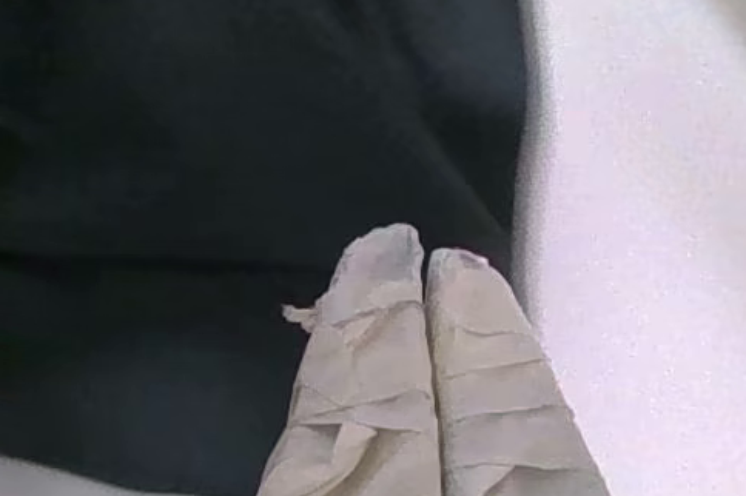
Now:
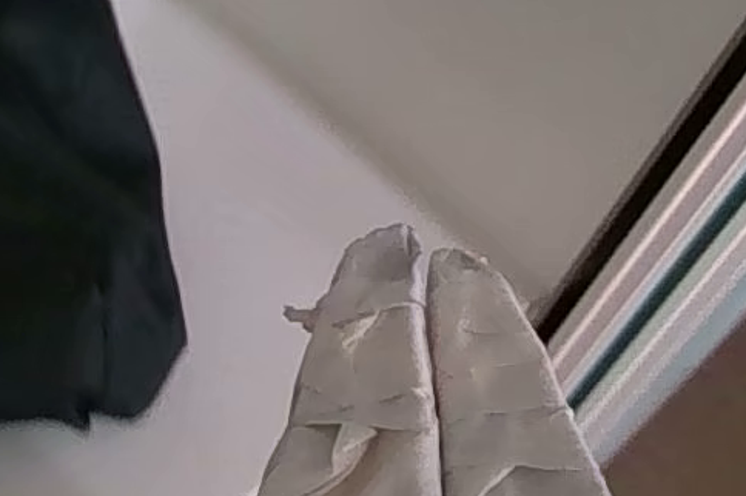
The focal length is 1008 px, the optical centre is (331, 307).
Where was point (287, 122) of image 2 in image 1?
[718, 49]
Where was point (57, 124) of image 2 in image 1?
[409, 60]
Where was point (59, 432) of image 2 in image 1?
hidden
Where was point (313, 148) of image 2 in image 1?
out of view
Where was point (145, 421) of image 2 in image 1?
hidden
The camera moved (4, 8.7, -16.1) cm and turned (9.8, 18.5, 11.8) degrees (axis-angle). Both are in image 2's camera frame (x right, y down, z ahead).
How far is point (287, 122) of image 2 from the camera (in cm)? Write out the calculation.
Same point in image 1: (718, 49)
Lens distortion: small
With the camera's turn undone = (718, 49) rotated by (-9.8, -18.5, -11.8) degrees = (333, 202)
Parallax in y = 202 - 122 = 80 px
Pixels from centre = 202 - 307 = -105 px
Depth = (focal length * move down - pixels from centre * move ahead) / parallax = (1008 * 8.7 - (-105) * (-16.1)) / 80 = (8769.6 - 1690.5) / 80 = 7079.1 / 80 = 88.5 cm
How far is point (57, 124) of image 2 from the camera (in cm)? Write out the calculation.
Same point in image 1: (409, 60)
Lens distortion: small
With the camera's turn undone = (409, 60) rotated by (-9.8, -18.5, -11.8) degrees = (47, 255)
Parallax in y = 255 - 124 = 131 px
Pixels from centre = 255 - 307 = -52 px
Depth = (focal length * move down - pixels from centre * move ahead) / parallax = (1008 * 8.7 - (-52) * (-16.1)) / 131 = (8769.6 - 837.2) / 131 = 7932.4 / 131 = 60.6 cm
